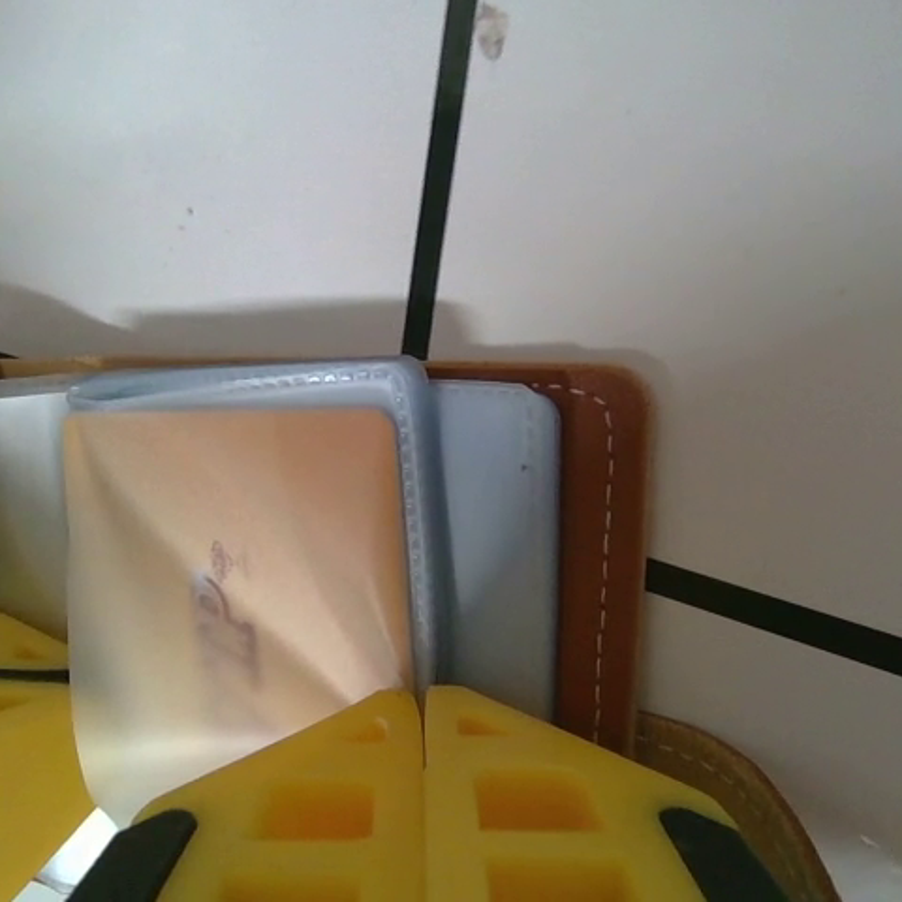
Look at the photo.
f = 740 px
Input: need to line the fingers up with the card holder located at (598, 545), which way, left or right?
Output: right
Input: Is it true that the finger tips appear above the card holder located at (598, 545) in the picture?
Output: no
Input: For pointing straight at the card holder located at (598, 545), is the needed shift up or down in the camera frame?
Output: up
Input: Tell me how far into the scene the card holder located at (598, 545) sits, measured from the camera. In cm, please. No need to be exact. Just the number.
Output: 8
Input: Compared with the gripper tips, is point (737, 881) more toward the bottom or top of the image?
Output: bottom
